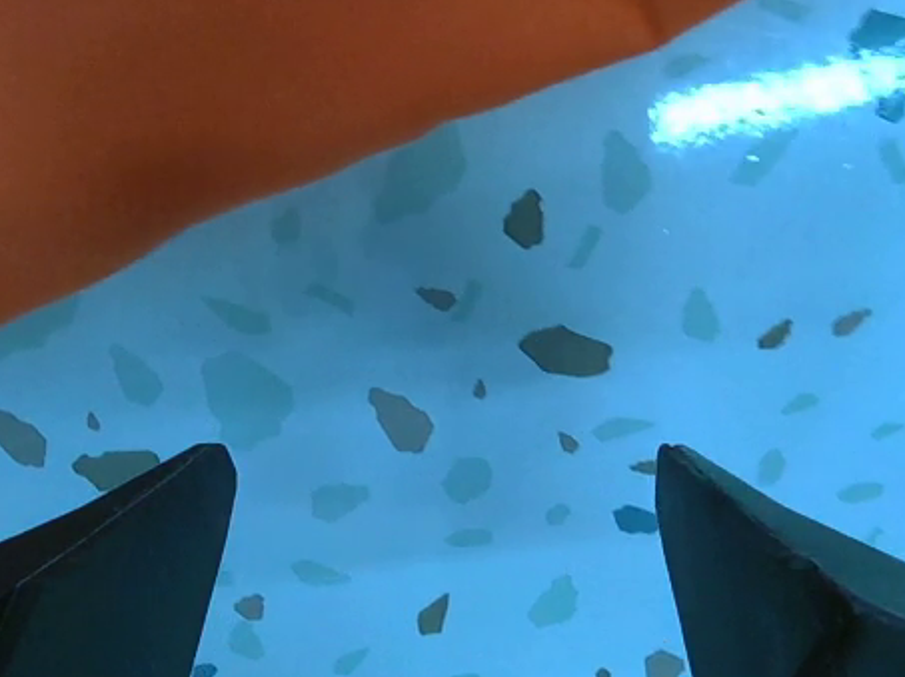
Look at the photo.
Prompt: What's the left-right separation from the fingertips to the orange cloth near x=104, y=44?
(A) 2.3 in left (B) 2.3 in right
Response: A

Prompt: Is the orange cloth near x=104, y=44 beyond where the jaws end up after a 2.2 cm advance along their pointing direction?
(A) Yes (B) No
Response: A

